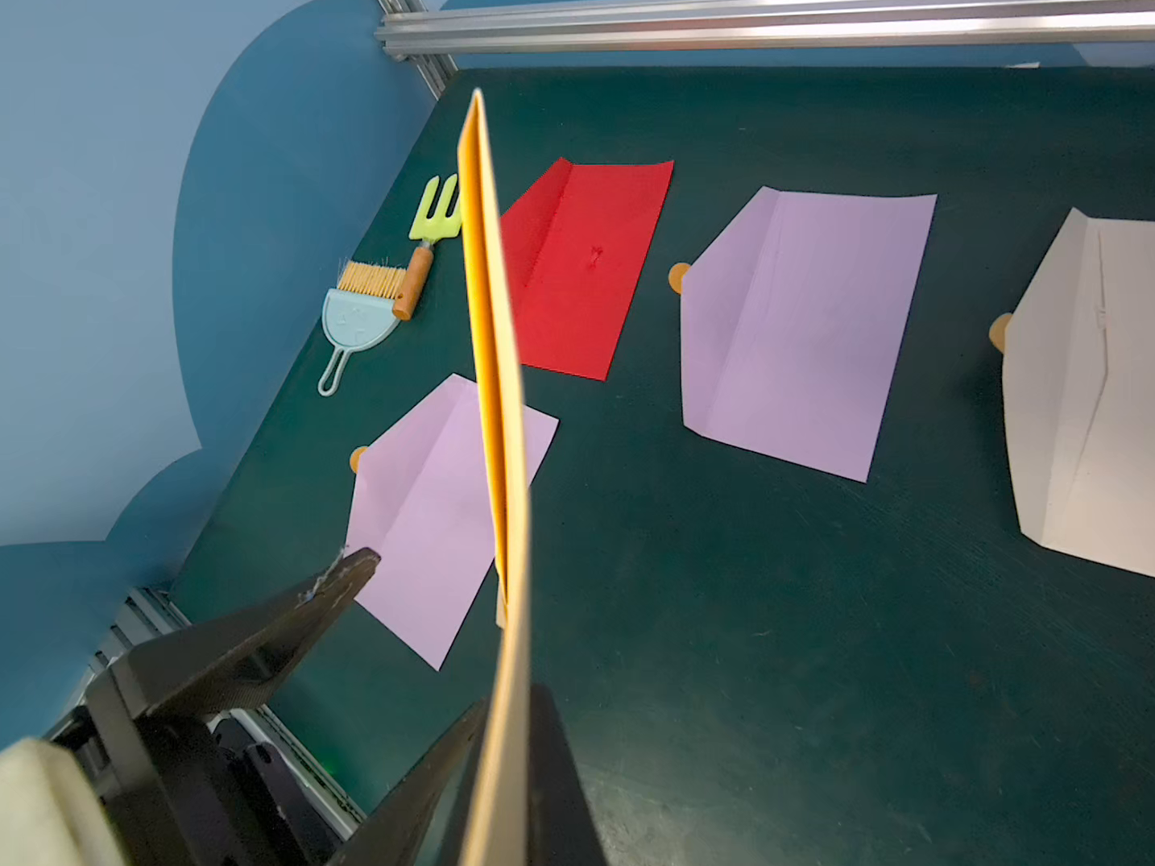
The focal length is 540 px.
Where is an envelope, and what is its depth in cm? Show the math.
Location: (1136, 337)
Endpoints: (1137, 221), (1137, 571)
Apparent size = 571 − 221 = 350 px
True size ≈ 21.8 cm
Distance from the camera = focal length × true size / apparent size = 540 × 21.8 / 350 = 33.6 cm
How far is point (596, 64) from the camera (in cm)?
62.5
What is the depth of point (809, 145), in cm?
48.2
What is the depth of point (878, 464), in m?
0.374
